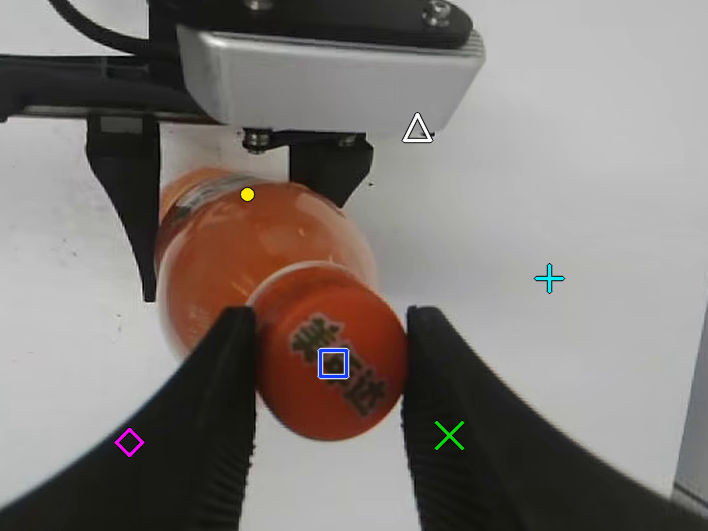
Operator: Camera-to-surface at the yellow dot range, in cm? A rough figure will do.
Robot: I'd estimate 16 cm.
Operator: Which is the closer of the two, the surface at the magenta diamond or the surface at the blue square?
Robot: That would be the surface at the magenta diamond.
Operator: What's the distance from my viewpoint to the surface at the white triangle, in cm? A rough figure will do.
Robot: That's 16 cm.
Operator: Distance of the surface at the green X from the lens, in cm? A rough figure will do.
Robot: The camera is 9 cm from the surface at the green X.
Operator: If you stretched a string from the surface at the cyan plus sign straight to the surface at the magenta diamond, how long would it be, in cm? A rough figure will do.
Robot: Just about 37 cm.
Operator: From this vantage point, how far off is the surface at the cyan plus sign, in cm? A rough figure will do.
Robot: About 41 cm.
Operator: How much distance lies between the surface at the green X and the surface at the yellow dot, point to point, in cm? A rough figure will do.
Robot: That's roughly 10 cm.
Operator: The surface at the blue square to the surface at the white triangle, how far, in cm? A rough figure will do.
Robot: My estimate is 7 cm.
